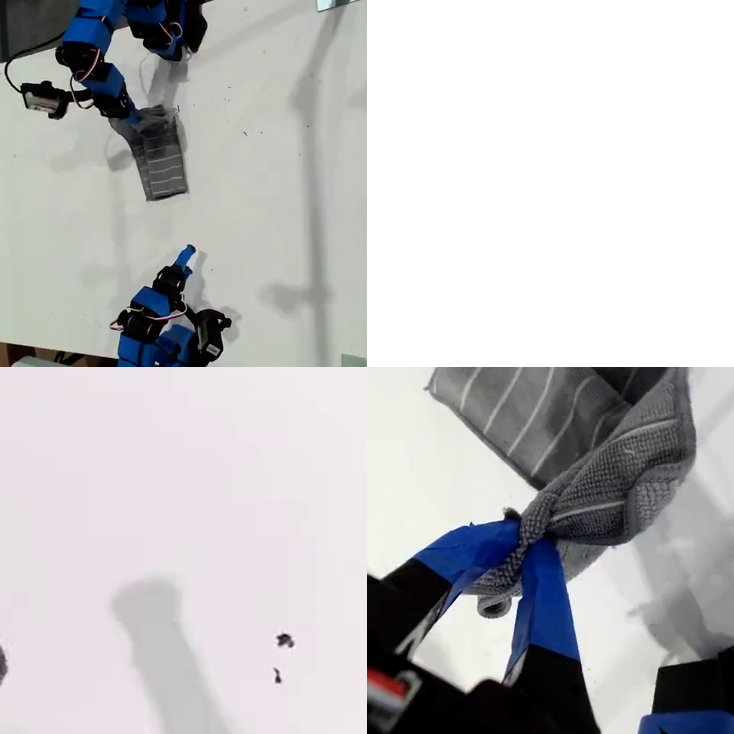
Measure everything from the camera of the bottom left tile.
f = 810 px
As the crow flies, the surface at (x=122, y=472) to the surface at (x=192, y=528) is 1.0 inches.
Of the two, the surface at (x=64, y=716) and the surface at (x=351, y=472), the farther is the surface at (x=64, y=716).
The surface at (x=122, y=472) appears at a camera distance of 8.7 inches.
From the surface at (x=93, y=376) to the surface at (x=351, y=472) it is 2.9 inches.
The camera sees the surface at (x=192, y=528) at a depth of 8.3 inches.
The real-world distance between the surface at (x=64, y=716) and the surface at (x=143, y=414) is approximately 3.4 inches.
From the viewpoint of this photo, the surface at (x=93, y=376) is 8.8 inches away.
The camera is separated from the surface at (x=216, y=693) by 8.2 inches.
